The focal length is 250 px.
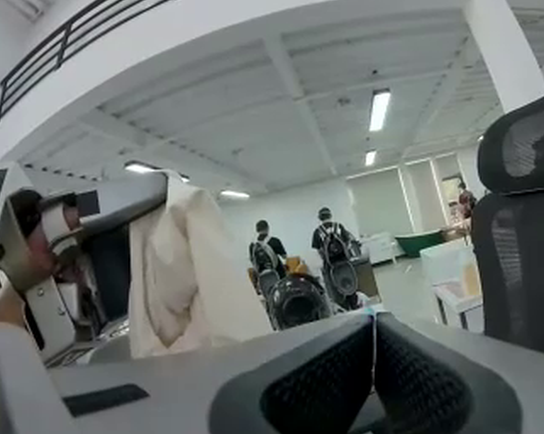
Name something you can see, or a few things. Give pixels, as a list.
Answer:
- clothing [180, 278]

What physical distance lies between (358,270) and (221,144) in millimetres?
2716

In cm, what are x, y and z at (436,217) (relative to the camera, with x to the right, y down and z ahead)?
(340.5, 8.6, 464.4)

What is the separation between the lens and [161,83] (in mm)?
2246

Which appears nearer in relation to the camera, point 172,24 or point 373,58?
point 172,24

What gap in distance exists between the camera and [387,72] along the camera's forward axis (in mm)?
2354

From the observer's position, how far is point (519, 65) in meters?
0.83

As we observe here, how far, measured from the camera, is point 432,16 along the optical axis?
57.48 inches

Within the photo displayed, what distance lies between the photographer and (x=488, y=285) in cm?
33.8

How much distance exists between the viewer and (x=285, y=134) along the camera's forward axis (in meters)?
3.82

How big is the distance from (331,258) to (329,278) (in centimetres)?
28.1

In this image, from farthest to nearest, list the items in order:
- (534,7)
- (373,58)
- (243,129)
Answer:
(243,129), (373,58), (534,7)

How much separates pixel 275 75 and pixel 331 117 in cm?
134.1

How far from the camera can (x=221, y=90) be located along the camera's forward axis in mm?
2493

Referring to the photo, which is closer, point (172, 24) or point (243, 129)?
point (172, 24)

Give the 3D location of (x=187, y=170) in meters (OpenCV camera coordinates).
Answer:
(-1.422, -0.738, 4.448)

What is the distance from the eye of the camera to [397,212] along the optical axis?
16.782 feet

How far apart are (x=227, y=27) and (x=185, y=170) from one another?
3226 millimetres
